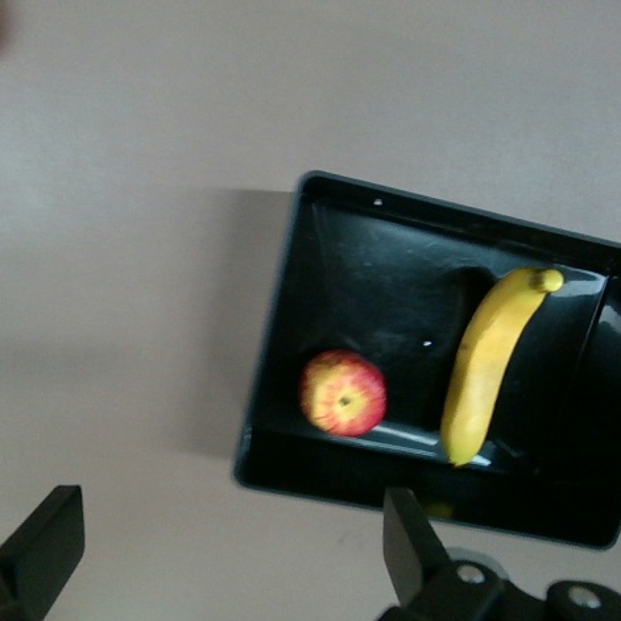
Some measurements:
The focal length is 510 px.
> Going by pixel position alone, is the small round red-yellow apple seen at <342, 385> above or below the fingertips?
above
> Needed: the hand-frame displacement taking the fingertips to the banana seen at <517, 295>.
right by 21 cm; up by 6 cm; forward by 25 cm
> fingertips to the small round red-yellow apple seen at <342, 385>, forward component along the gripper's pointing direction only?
25 cm
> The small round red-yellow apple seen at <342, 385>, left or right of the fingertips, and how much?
right by 7 cm
